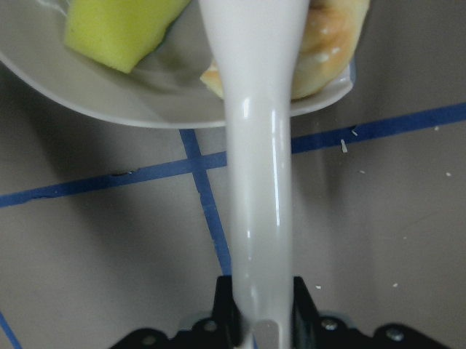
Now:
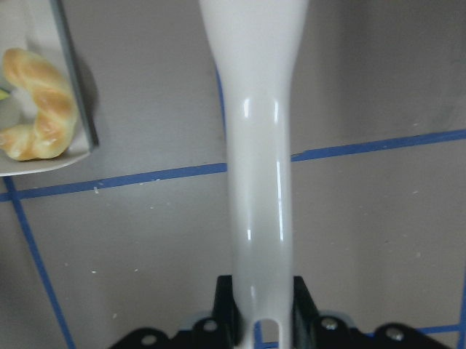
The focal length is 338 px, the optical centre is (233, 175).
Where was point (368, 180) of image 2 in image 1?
out of view
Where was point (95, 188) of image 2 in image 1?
[340, 143]
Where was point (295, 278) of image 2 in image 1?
on the gripper
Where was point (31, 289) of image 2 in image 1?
hidden
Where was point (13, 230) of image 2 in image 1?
[191, 220]
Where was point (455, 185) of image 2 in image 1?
out of view
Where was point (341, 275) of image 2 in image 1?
out of view
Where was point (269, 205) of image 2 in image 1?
moved
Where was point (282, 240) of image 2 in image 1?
moved
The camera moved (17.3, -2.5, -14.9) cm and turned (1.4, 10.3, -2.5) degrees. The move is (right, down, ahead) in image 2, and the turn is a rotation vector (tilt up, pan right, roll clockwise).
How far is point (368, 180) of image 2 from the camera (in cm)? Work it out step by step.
Match in image 1: out of view, so can't triangulate
Depth ~ 34.2 cm
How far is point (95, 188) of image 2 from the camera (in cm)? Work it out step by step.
Match in image 1: (340, 143)
Lens distortion: small
With the camera's turn undone = (340, 143) rotated by (-1.4, -10.3, 2.5) degrees = (277, 156)
Disparity in x = 277 - 95 = 182 px
Pixels from centre = 277 - 233 = 44 px
Depth = (focal length * move right - pixels from centre * move ahead) / disparity = (338 * 17.3 - 44 * (-14.9)) / 182 = (5847.4 - (-655.6)) / 182 = 6503 / 182 = 35.7 cm
